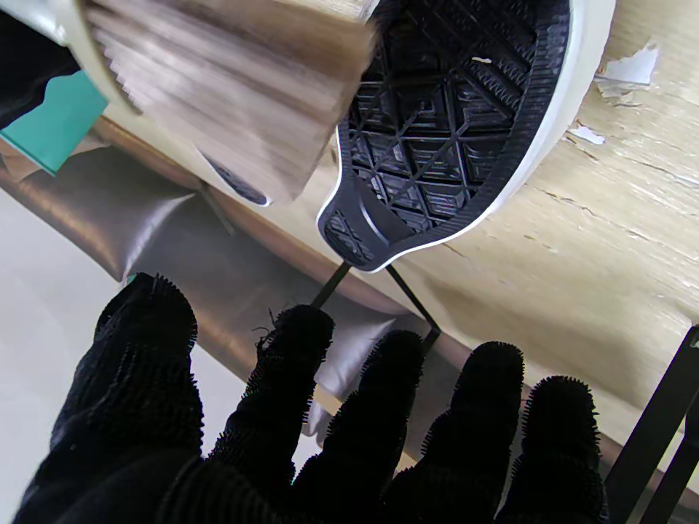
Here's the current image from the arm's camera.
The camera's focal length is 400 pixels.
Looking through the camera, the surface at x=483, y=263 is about 32.9 cm away.
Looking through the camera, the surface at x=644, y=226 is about 20.2 cm away.
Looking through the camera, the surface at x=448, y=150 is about 15.6 cm away.
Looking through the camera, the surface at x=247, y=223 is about 63.3 cm away.
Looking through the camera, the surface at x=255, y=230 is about 62.8 cm away.
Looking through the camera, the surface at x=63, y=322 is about 59.0 cm away.
